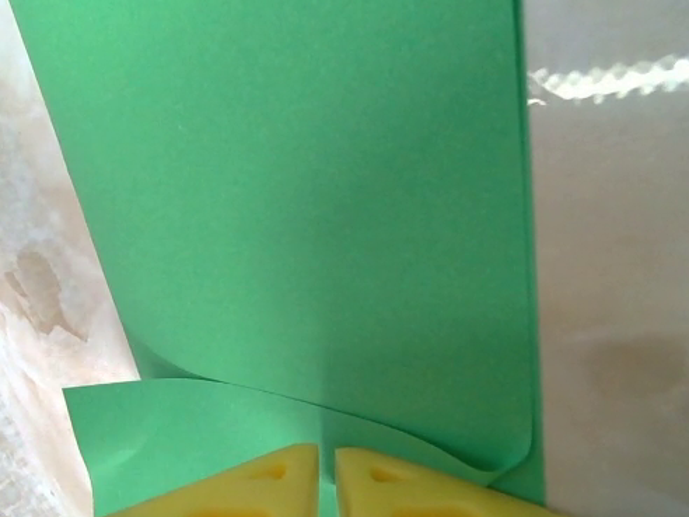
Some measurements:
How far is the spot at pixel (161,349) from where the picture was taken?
11.8 cm, roughly.
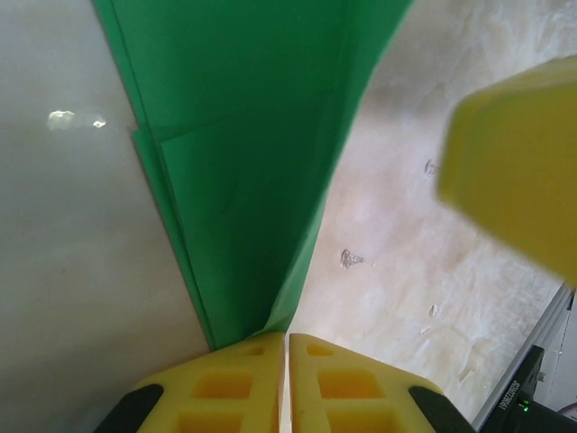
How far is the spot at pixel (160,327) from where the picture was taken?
7.1 cm, roughly.
